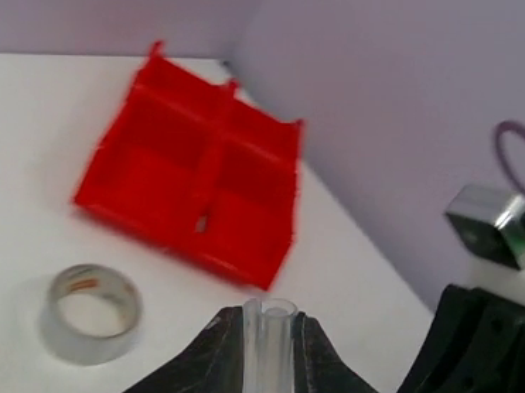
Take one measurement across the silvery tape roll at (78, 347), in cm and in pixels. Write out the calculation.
Physical span ≈ 9.6 cm
Edge pixels: (77, 364), (103, 265)
Apparent span = √((103 - 77)² + (364 - 265)²) = 102 px
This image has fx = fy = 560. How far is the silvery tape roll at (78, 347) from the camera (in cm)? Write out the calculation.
Depth = focal length × physical span / apparent span = 560 × 9.6 / 102 = 52.7 cm
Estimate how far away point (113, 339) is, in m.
0.489
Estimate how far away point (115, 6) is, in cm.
76.4
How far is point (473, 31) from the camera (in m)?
0.745
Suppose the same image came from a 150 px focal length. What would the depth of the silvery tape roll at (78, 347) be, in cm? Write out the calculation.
Depth = focal length × physical span / apparent span = 150 × 9.6 / 102 = 14.1 cm
